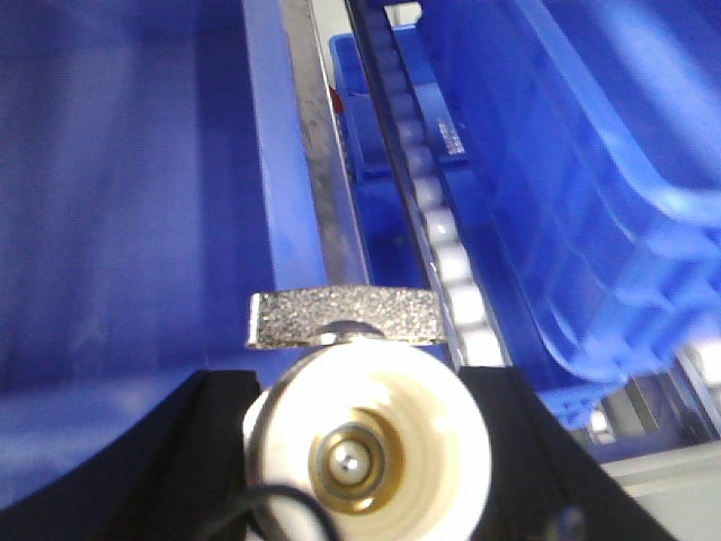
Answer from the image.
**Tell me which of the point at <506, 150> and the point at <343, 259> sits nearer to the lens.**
the point at <506, 150>

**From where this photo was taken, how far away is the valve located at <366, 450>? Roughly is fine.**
roughly 4 inches

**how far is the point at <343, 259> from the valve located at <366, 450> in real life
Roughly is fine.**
roughly 13 inches

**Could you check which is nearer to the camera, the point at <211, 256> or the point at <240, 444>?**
the point at <240, 444>

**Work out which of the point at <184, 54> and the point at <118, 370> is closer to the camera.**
the point at <118, 370>

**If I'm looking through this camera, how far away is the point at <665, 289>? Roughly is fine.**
roughly 11 inches

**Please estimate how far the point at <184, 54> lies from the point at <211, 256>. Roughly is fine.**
roughly 8 inches

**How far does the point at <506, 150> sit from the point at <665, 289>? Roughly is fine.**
roughly 5 inches

